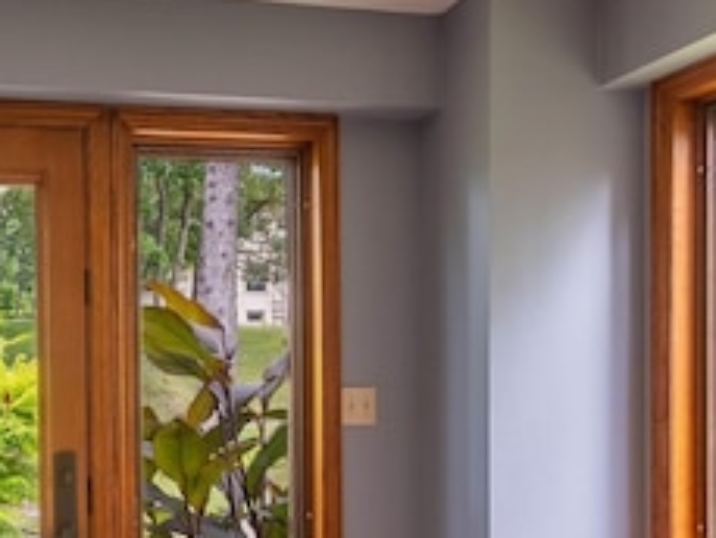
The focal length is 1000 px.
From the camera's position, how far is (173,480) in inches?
113

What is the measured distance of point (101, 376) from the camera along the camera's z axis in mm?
2733

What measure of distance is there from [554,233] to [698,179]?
39cm

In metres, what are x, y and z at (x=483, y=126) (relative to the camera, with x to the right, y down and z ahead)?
(0.31, -0.36, 2.83)

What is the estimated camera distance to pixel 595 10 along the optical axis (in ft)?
9.70

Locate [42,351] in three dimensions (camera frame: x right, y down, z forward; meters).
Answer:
(-0.88, 0.23, 2.69)

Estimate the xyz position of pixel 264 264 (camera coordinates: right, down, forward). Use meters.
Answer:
(-0.29, -0.01, 3.05)

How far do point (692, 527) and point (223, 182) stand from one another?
63.9 inches

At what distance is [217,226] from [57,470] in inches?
34.3

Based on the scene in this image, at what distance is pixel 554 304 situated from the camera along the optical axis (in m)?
2.83

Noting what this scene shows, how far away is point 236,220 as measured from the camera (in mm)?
3036

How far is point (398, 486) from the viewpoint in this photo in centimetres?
305

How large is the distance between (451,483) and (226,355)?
0.75 m

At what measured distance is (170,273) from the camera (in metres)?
2.93

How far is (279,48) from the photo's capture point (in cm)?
288

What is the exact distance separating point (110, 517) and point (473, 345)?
1112 mm

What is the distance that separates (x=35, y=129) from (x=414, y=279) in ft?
3.94

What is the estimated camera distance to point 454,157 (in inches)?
117
